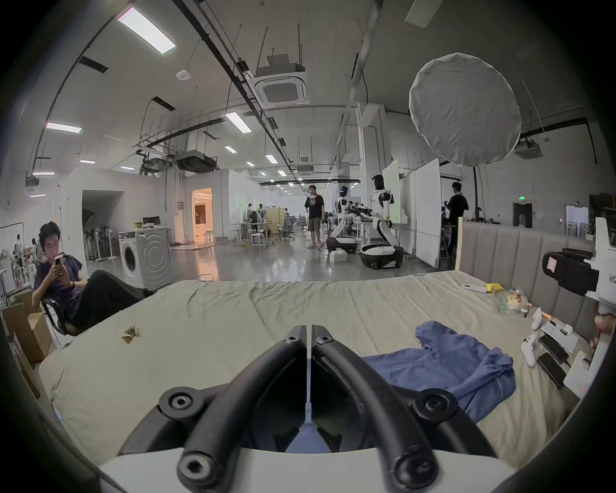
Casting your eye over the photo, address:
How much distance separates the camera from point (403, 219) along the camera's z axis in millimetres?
3531

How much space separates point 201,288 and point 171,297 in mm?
199

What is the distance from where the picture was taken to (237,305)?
751 mm

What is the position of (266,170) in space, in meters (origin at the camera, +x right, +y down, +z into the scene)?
(-1.886, -3.448, 7.580)

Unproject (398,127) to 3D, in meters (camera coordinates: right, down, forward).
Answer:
(3.618, -4.775, 5.713)

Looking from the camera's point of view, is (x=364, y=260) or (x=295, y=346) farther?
(x=364, y=260)

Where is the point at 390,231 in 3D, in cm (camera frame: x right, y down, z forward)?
(138.2, -26.7, 288.5)

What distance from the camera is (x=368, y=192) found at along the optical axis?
5.488 metres

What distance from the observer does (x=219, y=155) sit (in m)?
6.538

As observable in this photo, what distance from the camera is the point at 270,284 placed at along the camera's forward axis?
1.021 meters

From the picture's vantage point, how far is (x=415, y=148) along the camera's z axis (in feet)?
19.907

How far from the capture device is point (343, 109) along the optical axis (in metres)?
5.330

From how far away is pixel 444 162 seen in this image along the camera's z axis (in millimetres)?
6561

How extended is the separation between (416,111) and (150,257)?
10.433 ft

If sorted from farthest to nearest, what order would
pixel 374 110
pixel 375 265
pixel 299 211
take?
pixel 299 211
pixel 374 110
pixel 375 265

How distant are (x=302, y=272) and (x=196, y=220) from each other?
6.235m

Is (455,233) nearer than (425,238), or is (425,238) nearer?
(425,238)

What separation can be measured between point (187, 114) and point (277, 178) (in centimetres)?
456.6

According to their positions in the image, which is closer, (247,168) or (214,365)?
(214,365)

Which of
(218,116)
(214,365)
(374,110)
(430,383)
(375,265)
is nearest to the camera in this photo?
(430,383)

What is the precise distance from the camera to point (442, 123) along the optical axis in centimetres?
82.7

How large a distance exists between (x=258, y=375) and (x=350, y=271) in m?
2.946

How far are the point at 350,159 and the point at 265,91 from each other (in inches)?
202.83
